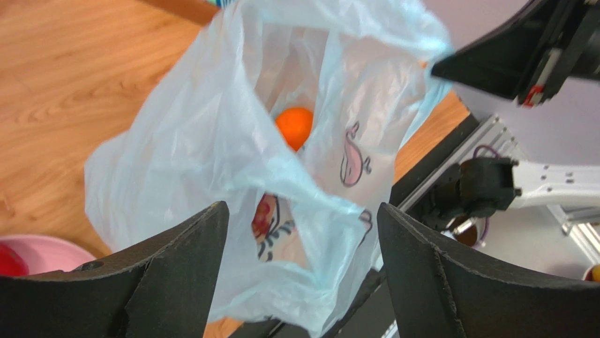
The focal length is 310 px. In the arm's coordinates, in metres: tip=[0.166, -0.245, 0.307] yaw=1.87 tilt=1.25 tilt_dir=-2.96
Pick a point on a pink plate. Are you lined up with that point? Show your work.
Pink plate: pixel (48, 254)
Going straight down, the gripper lands at: (227, 258)
Offset right in the picture ≈ -0.200 m
Offset up in the picture ≈ -0.005 m
Picture right, in the arm's axes = (cos(yaw), sin(yaw)) = (cos(1.87), sin(1.87)) = (-0.295, 0.956)
Picture up, in the arm's axes = (-sin(yaw), cos(yaw)) = (-0.956, -0.295)
Move = offset right × picture right + offset up × picture up = -0.200 × (-0.295, 0.956) + (-0.005) × (-0.956, -0.295) = (0.064, -0.190) m
Goal = tip + move = (0.166, -0.245) + (0.064, -0.190) = (0.230, -0.435) m
Length of the move = √(0.064² + (-0.190)²) = 0.200 m
Lined up (within 0.02 m)? 0.200 ≥ 0.02, so no
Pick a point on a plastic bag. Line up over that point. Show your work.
Plastic bag: pixel (348, 60)
Going straight down, the gripper lands at: (227, 258)
Offset right in the picture ≈ 0.081 m
Offset up in the picture ≈ 0.189 m
Picture right, in the arm's axes = (cos(yaw), sin(yaw)) = (cos(1.87), sin(1.87)) = (-0.295, 0.956)
Picture up, in the arm's axes = (-sin(yaw), cos(yaw)) = (-0.956, -0.295)
Move = offset right × picture right + offset up × picture up = 0.081 × (-0.295, 0.956) + 0.189 × (-0.956, -0.295) = (-0.205, 0.022) m
Goal = tip + move = (0.166, -0.245) + (-0.205, 0.022) = (-0.039, -0.223) m
Length of the move = √((-0.205)² + 0.022²) = 0.206 m
Lined up before the move (within 0.02 m)? 0.206 ≥ 0.02, so no
